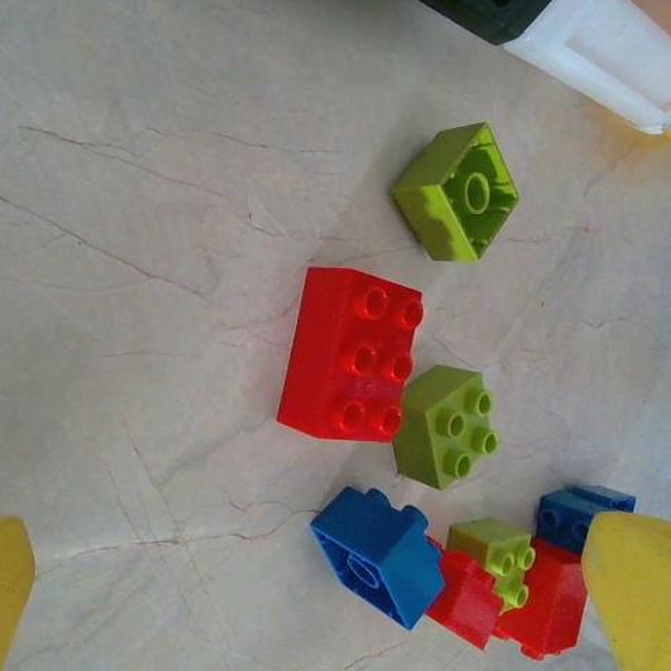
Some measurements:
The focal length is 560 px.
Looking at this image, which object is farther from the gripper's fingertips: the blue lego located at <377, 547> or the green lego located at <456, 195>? the green lego
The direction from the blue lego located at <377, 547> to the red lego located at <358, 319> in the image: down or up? up
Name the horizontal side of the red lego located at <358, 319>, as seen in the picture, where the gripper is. left
